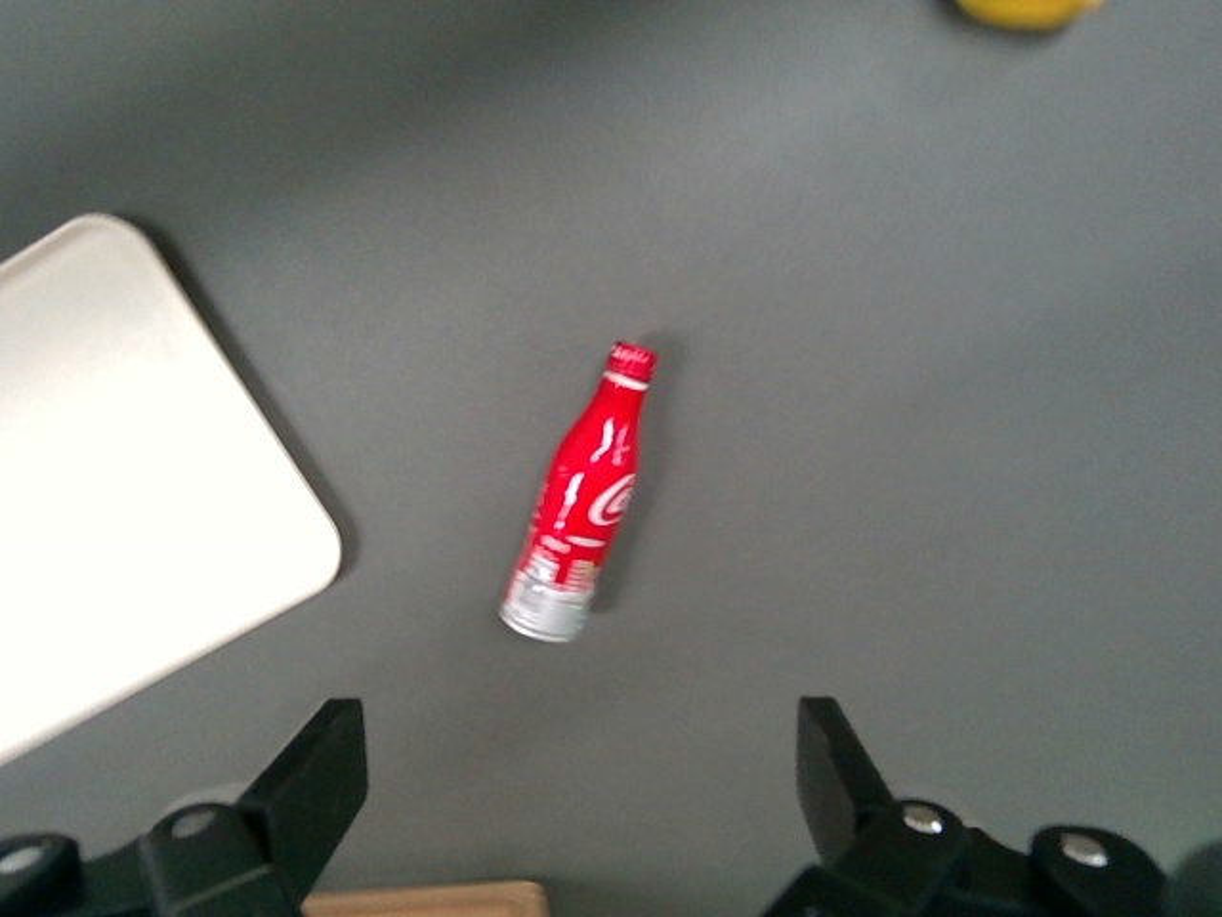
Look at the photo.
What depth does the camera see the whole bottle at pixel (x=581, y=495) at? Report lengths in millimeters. Roughly 419mm from the viewpoint.
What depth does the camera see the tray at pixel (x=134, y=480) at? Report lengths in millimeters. Roughly 482mm from the viewpoint.
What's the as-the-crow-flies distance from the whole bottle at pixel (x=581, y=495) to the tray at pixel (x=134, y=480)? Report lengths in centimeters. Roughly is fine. 31cm
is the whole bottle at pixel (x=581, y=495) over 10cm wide No
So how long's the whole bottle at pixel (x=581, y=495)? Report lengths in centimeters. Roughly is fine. close to 19cm
